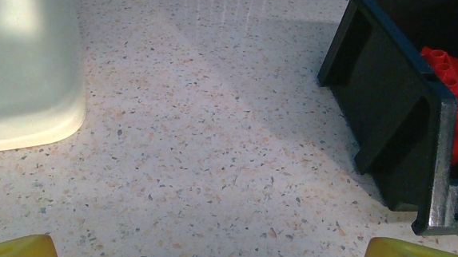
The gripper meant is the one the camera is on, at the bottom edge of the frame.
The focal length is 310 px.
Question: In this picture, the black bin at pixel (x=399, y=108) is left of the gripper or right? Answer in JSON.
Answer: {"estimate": "right"}

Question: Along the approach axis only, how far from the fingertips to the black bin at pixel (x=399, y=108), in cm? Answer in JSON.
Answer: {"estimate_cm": 9.1}

